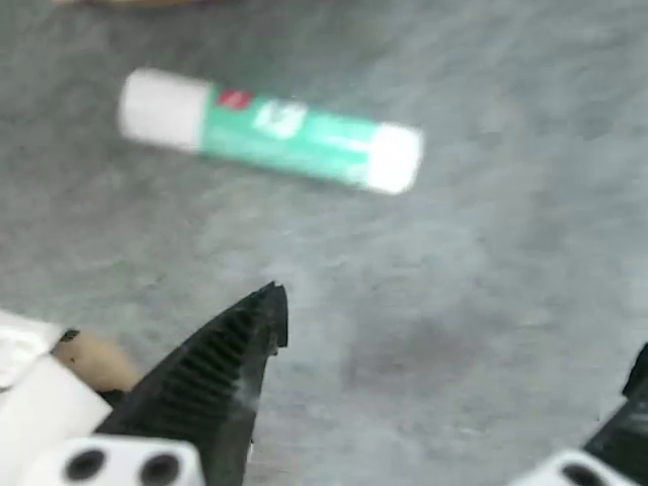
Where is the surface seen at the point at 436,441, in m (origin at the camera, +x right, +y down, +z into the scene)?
(0.050, 0.085, 0.194)

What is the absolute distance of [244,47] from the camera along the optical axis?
130mm

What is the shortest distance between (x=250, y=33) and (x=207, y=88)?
0.77 inches

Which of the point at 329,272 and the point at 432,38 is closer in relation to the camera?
the point at 432,38

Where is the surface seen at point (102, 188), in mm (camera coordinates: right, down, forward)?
(-70, -16, 150)

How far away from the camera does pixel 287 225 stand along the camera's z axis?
0.153 meters

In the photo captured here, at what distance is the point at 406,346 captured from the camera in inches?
6.80

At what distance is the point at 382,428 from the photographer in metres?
0.192

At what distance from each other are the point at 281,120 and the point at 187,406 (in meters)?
0.083

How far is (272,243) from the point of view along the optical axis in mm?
156

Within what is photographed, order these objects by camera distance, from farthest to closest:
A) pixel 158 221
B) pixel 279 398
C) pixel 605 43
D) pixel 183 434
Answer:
pixel 279 398
pixel 158 221
pixel 605 43
pixel 183 434

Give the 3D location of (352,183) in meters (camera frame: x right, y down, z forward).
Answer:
(0.011, -0.018, 0.145)

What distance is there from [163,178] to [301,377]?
9.1 centimetres

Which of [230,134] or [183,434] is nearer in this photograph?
[183,434]

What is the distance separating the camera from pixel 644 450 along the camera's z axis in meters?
0.074

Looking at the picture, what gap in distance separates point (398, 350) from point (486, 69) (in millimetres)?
101

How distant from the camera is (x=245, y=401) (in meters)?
0.098

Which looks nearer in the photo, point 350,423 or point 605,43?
point 605,43

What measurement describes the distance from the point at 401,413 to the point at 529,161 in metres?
0.110

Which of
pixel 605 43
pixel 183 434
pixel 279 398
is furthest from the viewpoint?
pixel 279 398

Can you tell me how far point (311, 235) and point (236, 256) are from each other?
0.027 meters

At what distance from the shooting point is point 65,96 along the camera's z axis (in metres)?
0.137

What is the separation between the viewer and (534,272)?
157 millimetres
